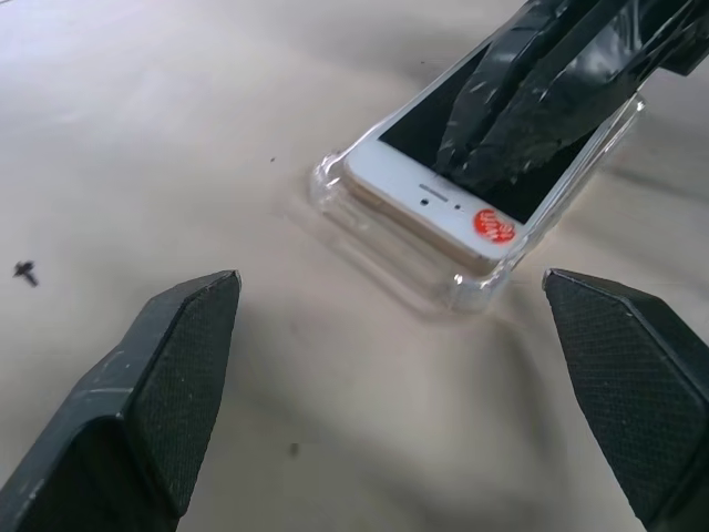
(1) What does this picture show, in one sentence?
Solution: A white phone in a clear case with a red sticker lies on a pale surface, partly covered by a dark, shiny object, with two dark gripper jaws in the foreground.
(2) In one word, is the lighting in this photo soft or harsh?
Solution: Soft
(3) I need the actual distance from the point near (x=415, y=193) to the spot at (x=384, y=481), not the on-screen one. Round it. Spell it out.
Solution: Seven centimetres
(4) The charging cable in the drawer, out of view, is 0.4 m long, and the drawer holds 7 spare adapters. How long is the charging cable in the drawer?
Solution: 0.4 m
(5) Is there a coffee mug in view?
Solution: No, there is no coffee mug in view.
